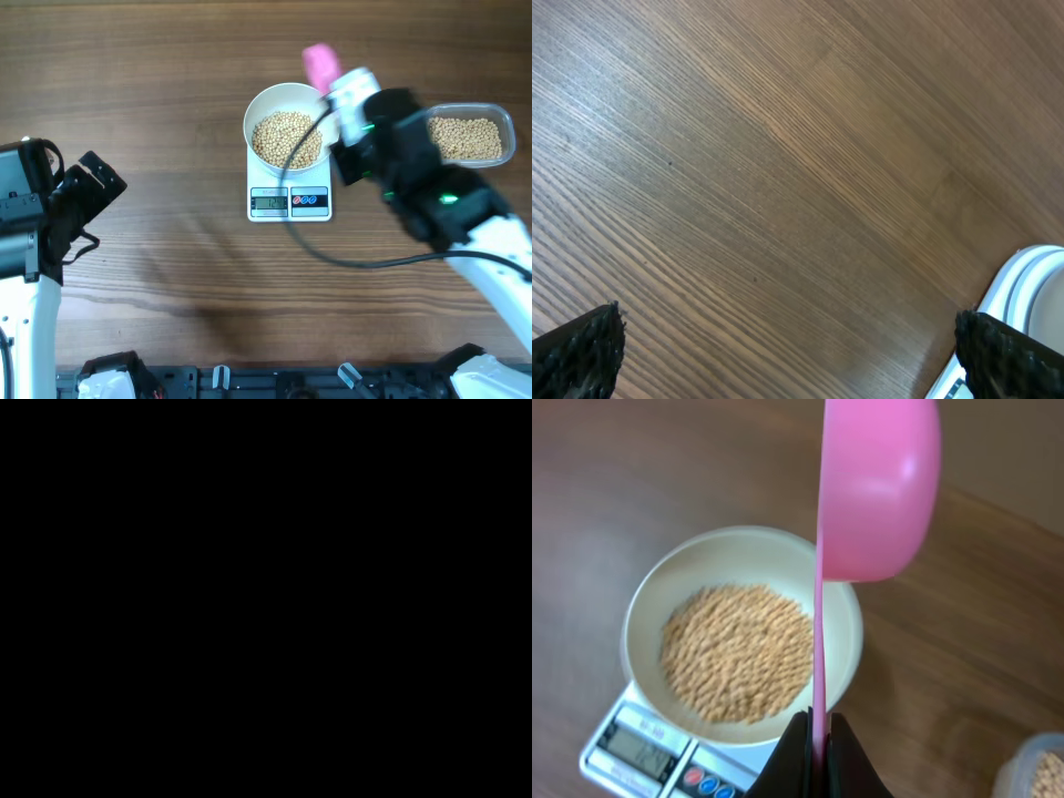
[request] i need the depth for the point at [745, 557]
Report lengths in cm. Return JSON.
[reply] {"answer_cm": 32.0}
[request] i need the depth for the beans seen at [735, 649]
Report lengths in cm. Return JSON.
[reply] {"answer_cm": 30.3}
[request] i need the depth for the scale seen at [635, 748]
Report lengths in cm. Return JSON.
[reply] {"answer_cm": 30.2}
